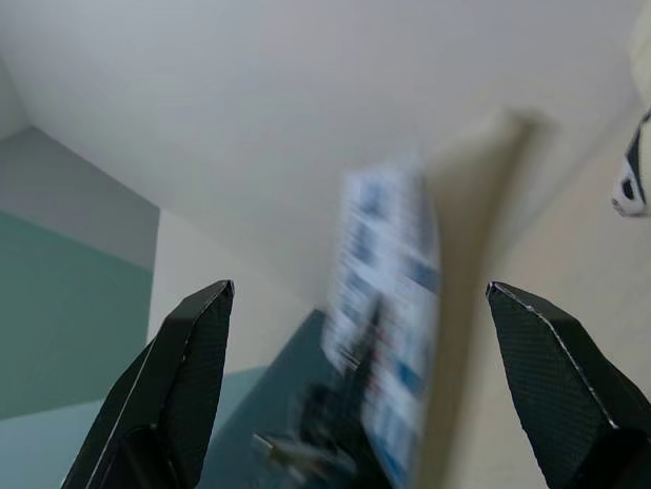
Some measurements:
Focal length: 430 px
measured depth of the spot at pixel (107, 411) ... 7 centimeters.
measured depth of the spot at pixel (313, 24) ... 82 centimeters.
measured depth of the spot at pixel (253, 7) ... 82 centimeters.
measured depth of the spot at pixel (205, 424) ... 9 centimeters.
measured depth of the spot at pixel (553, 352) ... 8 centimeters.
